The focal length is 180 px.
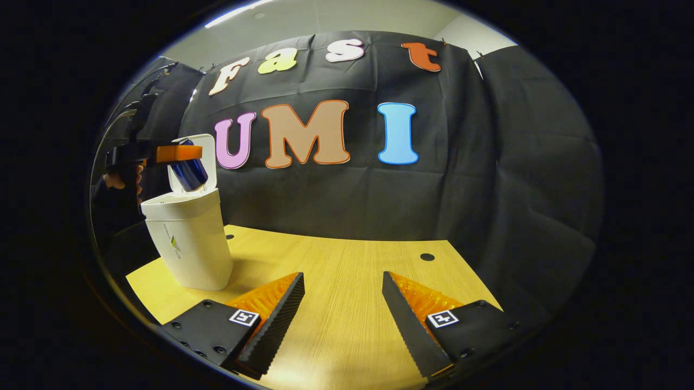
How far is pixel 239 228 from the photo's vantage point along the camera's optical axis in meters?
0.788

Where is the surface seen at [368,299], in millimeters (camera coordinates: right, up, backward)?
(65, -241, -384)

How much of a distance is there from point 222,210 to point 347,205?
660 mm

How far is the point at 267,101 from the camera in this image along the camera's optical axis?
1.958 ft

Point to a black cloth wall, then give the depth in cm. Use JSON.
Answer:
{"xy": [488, 179], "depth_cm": 58.9}

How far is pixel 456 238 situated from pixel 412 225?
24.4cm

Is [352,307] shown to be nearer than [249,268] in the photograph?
Yes

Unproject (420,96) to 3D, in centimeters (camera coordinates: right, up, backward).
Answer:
(31.9, 53.3, -53.0)

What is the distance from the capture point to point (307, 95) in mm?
576

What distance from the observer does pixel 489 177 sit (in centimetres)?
58.5

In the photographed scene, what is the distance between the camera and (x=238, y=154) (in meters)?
0.682

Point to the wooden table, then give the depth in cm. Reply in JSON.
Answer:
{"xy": [347, 271], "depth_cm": 51.1}

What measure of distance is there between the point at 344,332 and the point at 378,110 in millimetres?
784

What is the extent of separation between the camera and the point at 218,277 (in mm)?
346

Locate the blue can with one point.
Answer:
[190, 172]

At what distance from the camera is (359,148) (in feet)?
2.065

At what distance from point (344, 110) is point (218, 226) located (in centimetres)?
61.8

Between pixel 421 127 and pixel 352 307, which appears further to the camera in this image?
pixel 421 127

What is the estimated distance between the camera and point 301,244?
685 mm

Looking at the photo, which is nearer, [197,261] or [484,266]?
[197,261]
